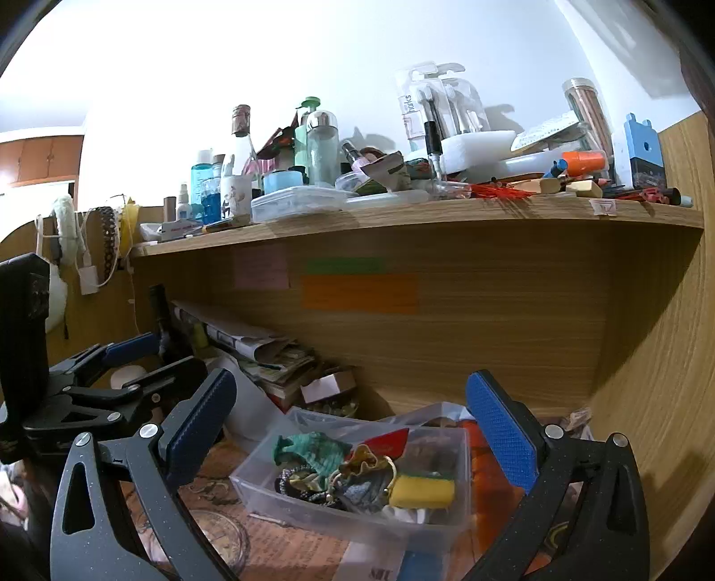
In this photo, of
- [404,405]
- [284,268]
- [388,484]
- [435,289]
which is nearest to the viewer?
[388,484]

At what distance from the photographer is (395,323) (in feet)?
1.443

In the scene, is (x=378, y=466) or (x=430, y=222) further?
(x=378, y=466)

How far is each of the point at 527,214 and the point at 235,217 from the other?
25.2cm

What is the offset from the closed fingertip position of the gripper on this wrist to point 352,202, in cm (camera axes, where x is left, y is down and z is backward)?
(0.0, -10.8, -7.3)

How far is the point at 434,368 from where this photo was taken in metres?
0.428

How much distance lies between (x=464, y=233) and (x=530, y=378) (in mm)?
254

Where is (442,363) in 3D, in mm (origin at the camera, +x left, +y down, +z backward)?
(-147, 109, -420)

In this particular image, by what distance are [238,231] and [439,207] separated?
0.185m

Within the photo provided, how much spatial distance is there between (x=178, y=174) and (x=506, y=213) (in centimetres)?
78.6

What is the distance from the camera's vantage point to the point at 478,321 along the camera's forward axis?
383 millimetres

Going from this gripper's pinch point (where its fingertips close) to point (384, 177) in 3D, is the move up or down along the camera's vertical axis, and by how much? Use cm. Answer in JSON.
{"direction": "up", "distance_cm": 11.7}

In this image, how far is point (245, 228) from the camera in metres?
0.243

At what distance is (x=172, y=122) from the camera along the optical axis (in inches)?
23.17

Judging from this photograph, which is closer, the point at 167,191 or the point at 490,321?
the point at 490,321

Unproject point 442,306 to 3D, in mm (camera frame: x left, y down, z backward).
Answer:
(-138, 17, -402)

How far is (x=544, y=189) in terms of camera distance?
0.457 feet

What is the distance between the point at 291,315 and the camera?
1.715 ft

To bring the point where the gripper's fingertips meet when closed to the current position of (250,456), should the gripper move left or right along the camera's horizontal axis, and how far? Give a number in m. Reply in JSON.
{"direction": "left", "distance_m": 0.123}

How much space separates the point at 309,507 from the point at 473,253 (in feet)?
1.244

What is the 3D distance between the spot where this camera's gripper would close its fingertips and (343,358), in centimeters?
37.4

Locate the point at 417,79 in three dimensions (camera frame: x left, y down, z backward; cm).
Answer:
(-9.4, -30.4, -29.2)

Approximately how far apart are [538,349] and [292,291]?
17.32 inches

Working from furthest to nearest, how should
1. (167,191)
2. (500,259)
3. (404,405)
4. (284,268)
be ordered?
(167,191)
(284,268)
(404,405)
(500,259)

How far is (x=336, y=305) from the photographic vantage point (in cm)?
47.7

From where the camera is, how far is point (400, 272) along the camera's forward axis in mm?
418

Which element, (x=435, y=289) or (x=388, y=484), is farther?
(x=435, y=289)
